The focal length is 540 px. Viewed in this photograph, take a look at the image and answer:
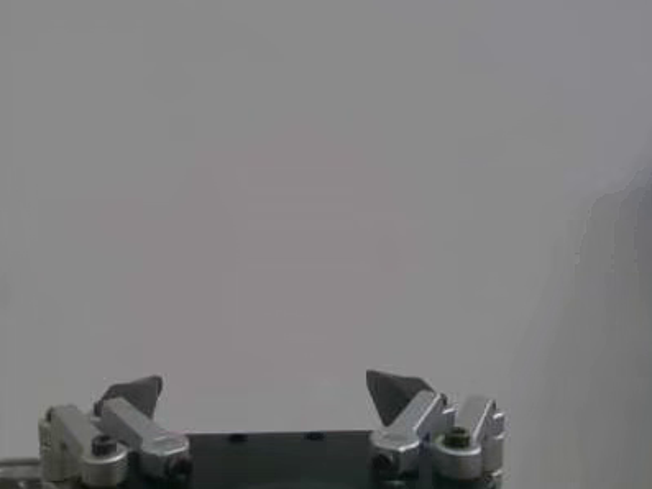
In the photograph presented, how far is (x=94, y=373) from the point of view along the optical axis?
22.93 inches

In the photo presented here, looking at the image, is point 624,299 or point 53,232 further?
point 624,299

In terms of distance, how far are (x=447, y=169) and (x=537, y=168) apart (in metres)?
0.116

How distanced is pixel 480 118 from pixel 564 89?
120 mm

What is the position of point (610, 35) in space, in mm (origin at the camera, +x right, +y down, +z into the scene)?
(364, -271, 767)

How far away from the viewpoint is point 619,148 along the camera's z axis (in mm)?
741

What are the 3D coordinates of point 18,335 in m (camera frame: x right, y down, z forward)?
(-0.351, 0.104, 0.572)

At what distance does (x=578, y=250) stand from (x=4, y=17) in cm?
76.5

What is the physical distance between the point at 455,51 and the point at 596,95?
190 millimetres

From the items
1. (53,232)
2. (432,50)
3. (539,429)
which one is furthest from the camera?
(432,50)

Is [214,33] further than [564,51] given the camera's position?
No

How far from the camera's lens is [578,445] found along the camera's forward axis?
0.663 m

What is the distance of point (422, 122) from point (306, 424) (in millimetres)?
395

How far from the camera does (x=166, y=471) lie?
5.48 inches

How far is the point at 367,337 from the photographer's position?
0.647 meters

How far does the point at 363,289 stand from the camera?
0.656 metres

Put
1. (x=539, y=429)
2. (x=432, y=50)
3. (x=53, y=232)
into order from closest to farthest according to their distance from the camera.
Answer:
(x=53, y=232), (x=539, y=429), (x=432, y=50)

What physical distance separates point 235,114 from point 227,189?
0.096m

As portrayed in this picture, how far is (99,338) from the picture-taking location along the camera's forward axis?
0.590 metres

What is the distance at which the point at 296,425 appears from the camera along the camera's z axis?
616mm

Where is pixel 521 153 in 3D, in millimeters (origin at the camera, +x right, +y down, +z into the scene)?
(240, -113, 719)

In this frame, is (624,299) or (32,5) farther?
(624,299)

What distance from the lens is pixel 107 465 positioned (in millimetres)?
135
